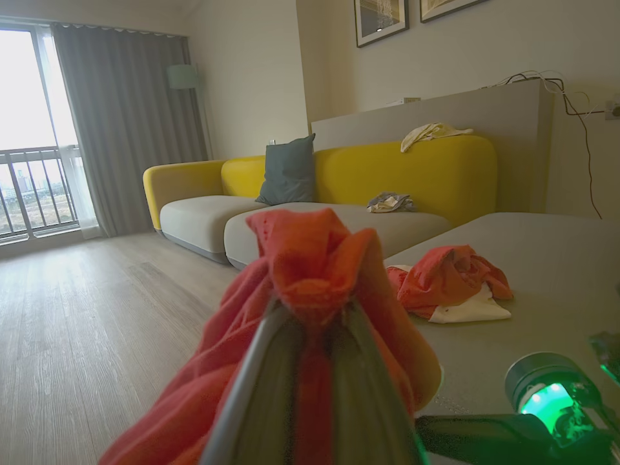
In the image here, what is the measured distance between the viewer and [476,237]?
0.917 m

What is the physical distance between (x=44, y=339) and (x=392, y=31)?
7.832 feet

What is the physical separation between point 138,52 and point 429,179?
10.032 ft

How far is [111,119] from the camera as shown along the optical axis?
114.98 inches

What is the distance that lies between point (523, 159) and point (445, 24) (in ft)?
3.046

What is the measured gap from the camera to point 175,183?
262.5 cm

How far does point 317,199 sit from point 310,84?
91.5cm

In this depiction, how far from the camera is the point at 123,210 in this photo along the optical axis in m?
3.104

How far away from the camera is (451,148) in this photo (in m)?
1.232

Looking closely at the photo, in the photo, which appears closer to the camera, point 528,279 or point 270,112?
point 528,279

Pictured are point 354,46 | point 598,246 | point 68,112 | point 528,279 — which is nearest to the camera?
point 528,279

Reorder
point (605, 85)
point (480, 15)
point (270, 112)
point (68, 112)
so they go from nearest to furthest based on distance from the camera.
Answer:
point (605, 85), point (480, 15), point (270, 112), point (68, 112)

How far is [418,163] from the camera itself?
1334mm

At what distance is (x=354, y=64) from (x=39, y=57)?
2706 mm

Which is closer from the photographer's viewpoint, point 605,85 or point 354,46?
point 605,85

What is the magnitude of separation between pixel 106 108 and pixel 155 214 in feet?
3.858

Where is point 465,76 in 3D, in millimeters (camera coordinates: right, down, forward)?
(841, -844, 1622)

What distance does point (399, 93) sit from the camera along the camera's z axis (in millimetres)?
1933

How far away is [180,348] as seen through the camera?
1172 millimetres

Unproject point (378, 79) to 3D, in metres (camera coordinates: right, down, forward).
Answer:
(0.447, -1.008, 2.019)

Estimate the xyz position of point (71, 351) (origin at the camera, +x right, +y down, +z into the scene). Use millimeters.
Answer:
(-917, 456, 1227)

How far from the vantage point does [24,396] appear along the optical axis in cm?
99.0

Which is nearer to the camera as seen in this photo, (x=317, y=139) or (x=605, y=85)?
(x=605, y=85)
